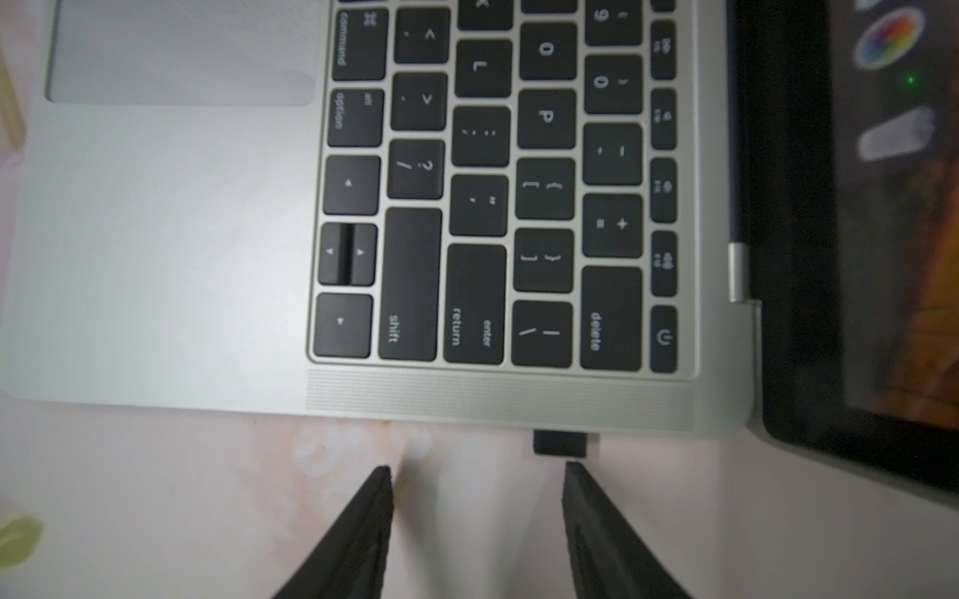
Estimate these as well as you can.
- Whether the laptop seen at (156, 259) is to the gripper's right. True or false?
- False
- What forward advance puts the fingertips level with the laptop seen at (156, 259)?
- Roughly 3.0 centimetres
